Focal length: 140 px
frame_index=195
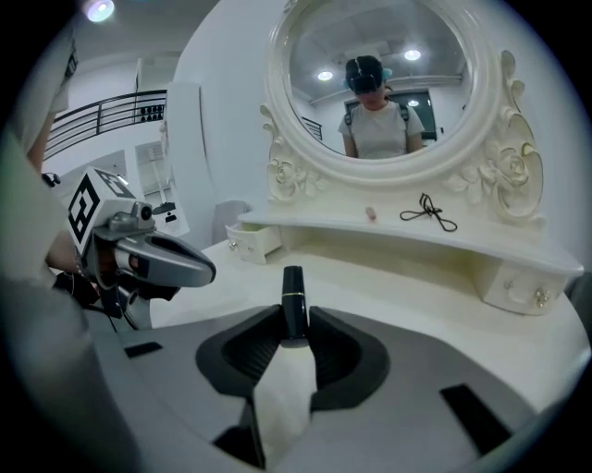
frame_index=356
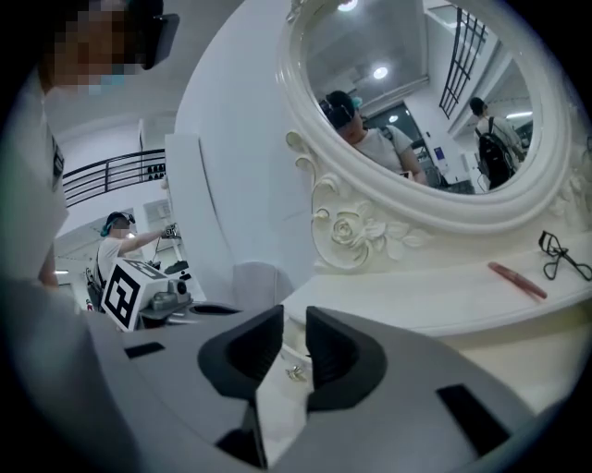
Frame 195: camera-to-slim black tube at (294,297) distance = 11.3 centimeters
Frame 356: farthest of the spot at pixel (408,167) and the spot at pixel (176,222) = the spot at pixel (176,222)
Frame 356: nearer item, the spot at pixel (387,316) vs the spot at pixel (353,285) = the spot at pixel (387,316)
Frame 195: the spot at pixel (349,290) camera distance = 19.7 centimeters
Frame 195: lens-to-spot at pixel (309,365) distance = 10.5 centimeters
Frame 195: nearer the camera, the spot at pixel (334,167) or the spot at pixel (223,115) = the spot at pixel (334,167)
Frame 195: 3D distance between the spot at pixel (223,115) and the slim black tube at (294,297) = 91.6 centimeters
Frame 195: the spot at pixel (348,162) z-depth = 25.2 centimeters
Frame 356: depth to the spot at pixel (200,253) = 74.6 centimeters
